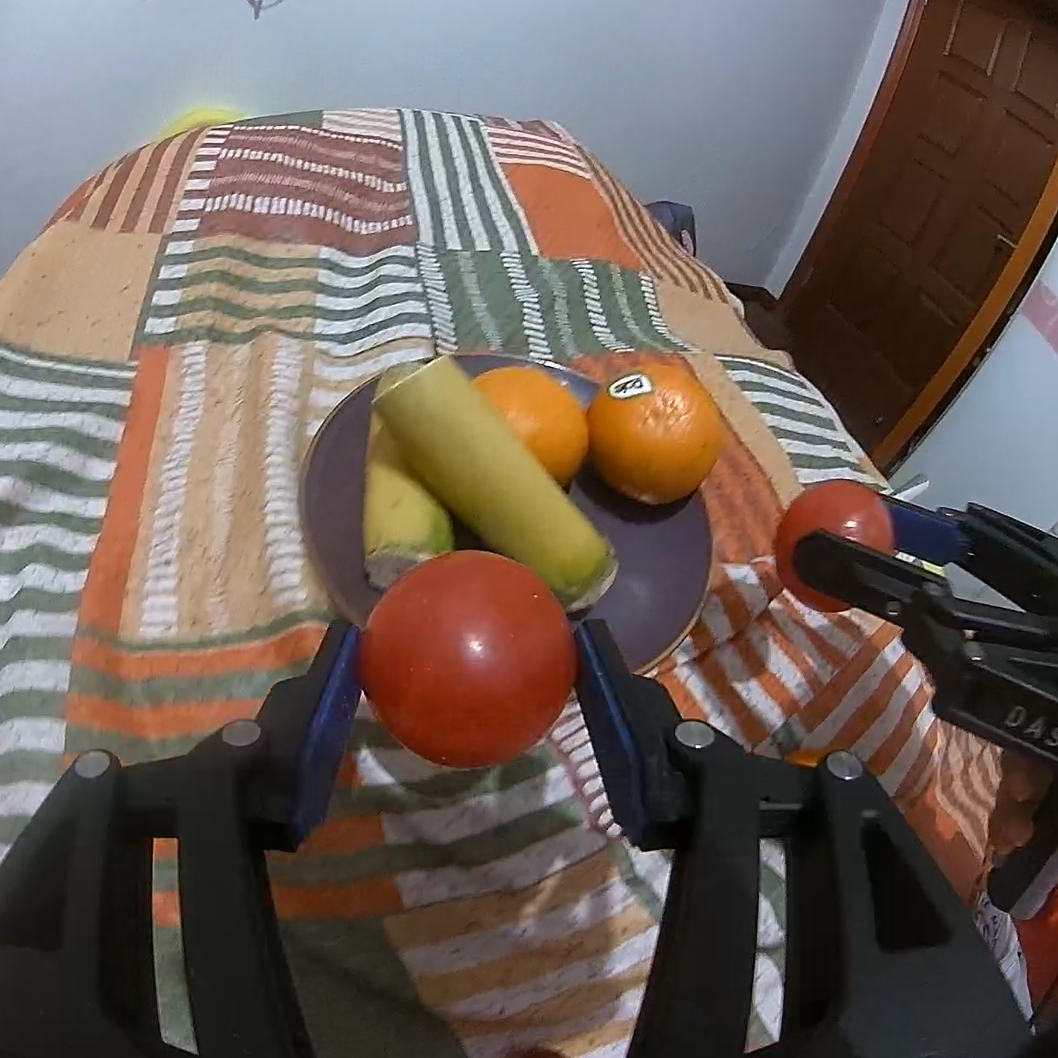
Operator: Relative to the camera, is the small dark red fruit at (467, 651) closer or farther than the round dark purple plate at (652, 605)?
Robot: closer
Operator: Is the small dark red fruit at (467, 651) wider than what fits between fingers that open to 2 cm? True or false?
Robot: true
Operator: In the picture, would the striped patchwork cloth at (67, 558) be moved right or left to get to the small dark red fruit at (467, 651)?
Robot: right
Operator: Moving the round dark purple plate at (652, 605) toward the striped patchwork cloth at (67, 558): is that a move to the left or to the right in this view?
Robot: left
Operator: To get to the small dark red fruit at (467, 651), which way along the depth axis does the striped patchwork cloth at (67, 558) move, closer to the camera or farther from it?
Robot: closer
